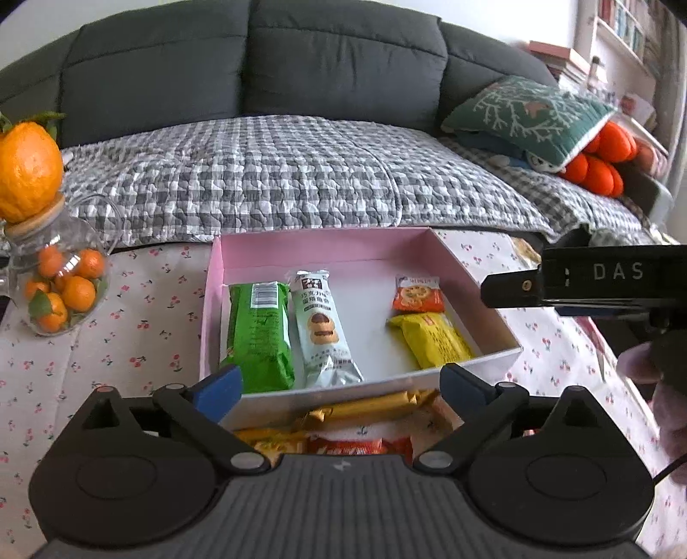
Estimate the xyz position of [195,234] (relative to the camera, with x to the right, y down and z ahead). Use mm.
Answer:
(-173, -68, 349)

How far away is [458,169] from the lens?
1.723ft

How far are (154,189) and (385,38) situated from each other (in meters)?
0.778

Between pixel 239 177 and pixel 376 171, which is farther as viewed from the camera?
pixel 376 171

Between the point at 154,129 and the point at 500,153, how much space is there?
903 millimetres

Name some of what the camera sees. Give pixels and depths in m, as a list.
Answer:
- green packet (257,332): 0.224 m
- yellow packet (433,339): 0.264 m
- grey sofa (257,86): 0.693 m
- small orange packet (418,294): 0.313 m
- pink box (326,245): 0.356 m
- grey biscuit packet (322,327): 0.254 m

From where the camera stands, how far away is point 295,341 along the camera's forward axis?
261 millimetres

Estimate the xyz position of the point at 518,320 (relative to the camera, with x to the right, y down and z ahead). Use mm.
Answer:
(207, 33, 331)

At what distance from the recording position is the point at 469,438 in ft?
0.216

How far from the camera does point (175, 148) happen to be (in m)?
0.488

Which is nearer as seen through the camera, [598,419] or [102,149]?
[598,419]

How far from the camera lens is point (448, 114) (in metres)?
0.826

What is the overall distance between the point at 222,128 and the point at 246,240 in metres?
0.449

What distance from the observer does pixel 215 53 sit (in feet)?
2.081

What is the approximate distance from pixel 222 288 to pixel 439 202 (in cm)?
32.4

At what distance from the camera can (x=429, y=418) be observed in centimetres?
23.0

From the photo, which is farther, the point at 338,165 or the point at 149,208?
the point at 338,165

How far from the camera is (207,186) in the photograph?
36.6 centimetres
